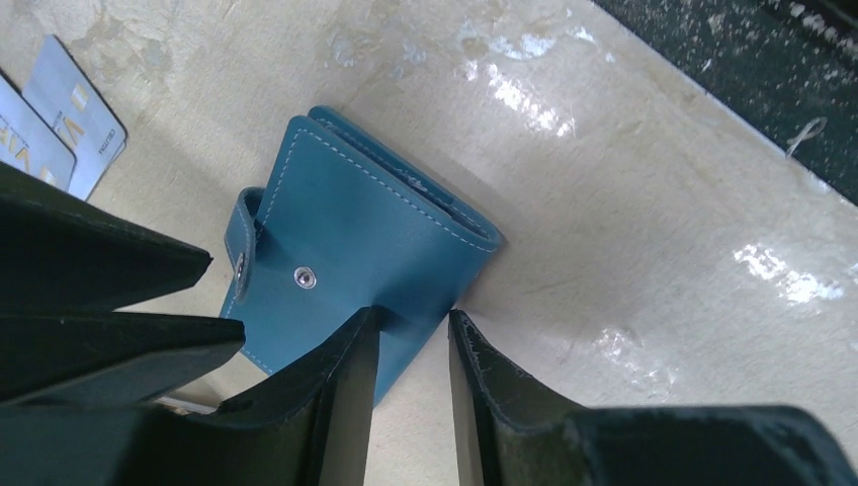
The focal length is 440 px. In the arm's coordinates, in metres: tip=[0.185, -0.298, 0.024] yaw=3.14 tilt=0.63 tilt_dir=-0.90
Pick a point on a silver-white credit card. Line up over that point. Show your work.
Silver-white credit card: at (61, 95)
Where the gripper would land: (412, 317)
Offset right in the image ≈ -0.183 m
Offset up in the image ≈ 0.070 m
Image right, in the arm's axes = (cos(yaw), sin(yaw)) = (cos(3.14), sin(3.14)) = (-1.000, 0.002)
Image up, in the arm's axes = (-sin(yaw), cos(yaw)) = (-0.002, -1.000)
Move = offset right * image right + offset up * image up = -0.183 * (-1.000, 0.002) + 0.070 * (-0.002, -1.000) = (0.183, -0.070) m
New position = tip + move = (0.185, -0.298) + (0.183, -0.070) = (0.368, -0.368) m
Distance to move = sqrt(0.183^2 + (-0.070)^2) = 0.196 m
Lined up to begin with (within 0.02 m)? 0.196 >= 0.02, so no
